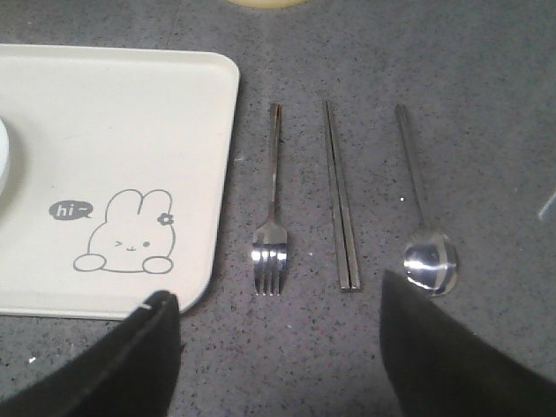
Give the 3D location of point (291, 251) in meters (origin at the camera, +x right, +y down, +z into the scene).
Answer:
(0.010, 0.030, 0.309)

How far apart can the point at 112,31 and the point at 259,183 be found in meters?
0.26

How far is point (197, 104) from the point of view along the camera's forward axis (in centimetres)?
39.0

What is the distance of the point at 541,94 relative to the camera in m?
0.41

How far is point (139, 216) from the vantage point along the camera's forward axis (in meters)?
0.32

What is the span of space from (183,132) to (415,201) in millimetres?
199

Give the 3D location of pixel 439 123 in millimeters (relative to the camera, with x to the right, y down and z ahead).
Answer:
(141, -75, 383)

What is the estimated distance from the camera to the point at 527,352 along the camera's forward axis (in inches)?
10.67

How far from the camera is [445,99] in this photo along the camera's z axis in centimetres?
40.2

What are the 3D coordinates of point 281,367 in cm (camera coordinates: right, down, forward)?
(0.2, 9.5, 26.4)

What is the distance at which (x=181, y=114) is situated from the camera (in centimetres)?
38.3

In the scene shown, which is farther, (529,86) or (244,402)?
(529,86)

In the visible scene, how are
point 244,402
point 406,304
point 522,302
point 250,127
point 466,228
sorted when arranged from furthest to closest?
point 250,127
point 466,228
point 522,302
point 244,402
point 406,304

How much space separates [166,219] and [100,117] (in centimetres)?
12.9

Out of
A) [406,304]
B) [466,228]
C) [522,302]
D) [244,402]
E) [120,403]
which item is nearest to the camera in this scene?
[120,403]

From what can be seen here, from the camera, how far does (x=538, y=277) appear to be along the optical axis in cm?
29.9

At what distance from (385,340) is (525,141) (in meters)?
0.33

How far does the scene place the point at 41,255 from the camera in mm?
302

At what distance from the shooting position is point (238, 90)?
40.5 centimetres

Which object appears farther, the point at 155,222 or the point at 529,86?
the point at 529,86

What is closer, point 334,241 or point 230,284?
point 230,284

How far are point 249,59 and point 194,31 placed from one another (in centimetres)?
7.7

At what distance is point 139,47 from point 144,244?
0.24 metres
